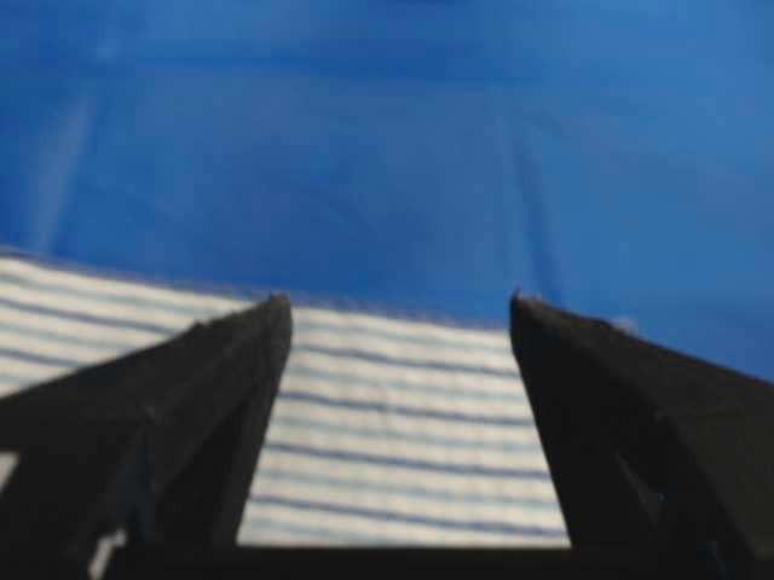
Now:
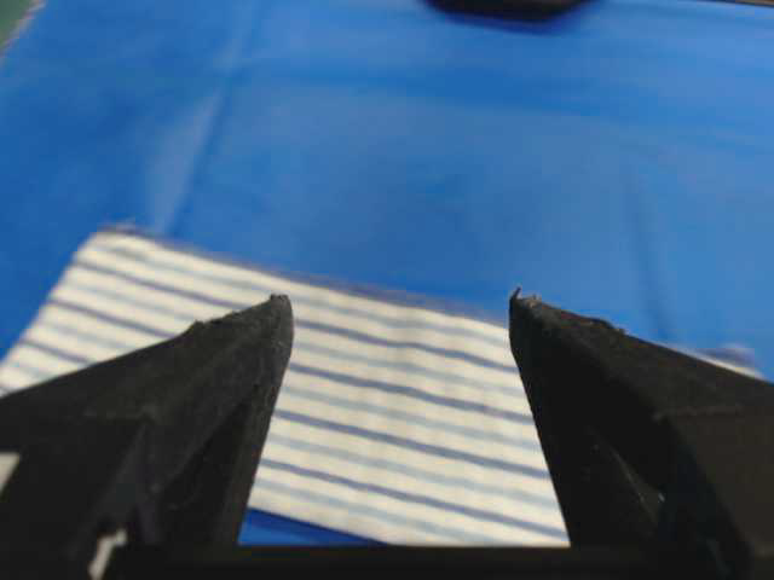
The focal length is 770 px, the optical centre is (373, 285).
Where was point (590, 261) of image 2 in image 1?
[486, 245]
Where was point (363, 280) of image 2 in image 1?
[256, 286]
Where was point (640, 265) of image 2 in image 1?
[535, 245]
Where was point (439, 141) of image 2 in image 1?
[330, 127]
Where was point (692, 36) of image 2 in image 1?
out of view
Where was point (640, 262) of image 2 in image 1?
[535, 242]
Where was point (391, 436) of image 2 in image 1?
[290, 450]
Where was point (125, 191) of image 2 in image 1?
[1, 207]
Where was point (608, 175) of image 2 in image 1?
[502, 152]
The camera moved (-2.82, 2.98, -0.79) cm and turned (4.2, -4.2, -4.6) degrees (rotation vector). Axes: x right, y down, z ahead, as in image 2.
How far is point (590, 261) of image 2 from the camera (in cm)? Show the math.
In image 1: (486, 245)
Lens distortion: small
Corrected for the turn = (486, 245) rotated by (-4.2, 4.2, 4.6) degrees = (545, 313)
Parallax in y = 313 - 261 = 52 px
Pixels from centre = 313 - 285 = 28 px
Depth = (focal length * move down - pixels from centre * move ahead) / parallax = (770 * 2.98 - 28 * (-0.79)) / 52 = (2294.6 - (-22.12)) / 52 = 2316.72 / 52 = 44.6 cm
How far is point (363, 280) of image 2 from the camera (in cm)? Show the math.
In image 1: (256, 286)
Lens distortion: small
Corrected for the turn = (256, 286) rotated by (-4.2, 4.2, 4.6) degrees = (311, 335)
Parallax in y = 335 - 280 = 55 px
Pixels from centre = 335 - 285 = 50 px
Depth = (focal length * move down - pixels from centre * move ahead) / parallax = (770 * 2.98 - 50 * (-0.79)) / 55 = (2294.6 - (-39.5)) / 55 = 2334.1 / 55 = 42.4 cm
